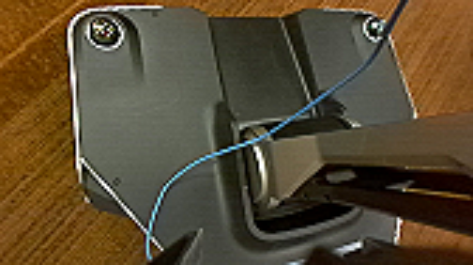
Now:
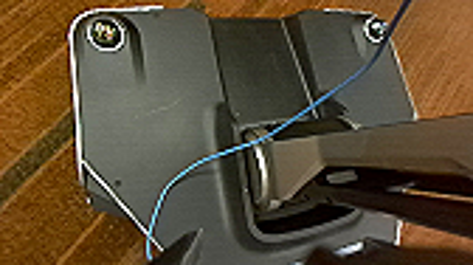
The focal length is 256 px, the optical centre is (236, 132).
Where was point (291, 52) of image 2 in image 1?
[291, 53]
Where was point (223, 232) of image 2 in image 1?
[223, 232]
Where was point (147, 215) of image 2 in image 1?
[147, 215]
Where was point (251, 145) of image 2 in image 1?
[251, 144]
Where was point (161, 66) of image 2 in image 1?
[161, 65]
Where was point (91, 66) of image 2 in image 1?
[90, 65]
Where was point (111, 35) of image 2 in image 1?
[109, 32]
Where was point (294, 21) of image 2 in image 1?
[293, 21]
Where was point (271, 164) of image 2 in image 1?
[271, 163]
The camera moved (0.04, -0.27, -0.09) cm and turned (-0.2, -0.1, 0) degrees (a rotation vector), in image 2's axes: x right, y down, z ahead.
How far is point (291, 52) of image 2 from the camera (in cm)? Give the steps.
Same point in image 1: (291, 53)
Lens distortion: small
With the camera's turn undone = (291, 53) rotated by (0.2, 0.1, 0) degrees = (292, 52)
Disparity in x = 292 - 291 = 1 px, too small to triangulate
Depth ≈ 55.6 cm
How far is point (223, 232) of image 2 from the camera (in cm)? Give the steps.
Same point in image 1: (223, 232)
Lens distortion: small
With the camera's turn undone = (223, 232) rotated by (0.2, 0.1, 0) degrees = (223, 231)
Disparity in y = 231 - 232 = -1 px, too small to triangulate
Depth ≈ 38.1 cm
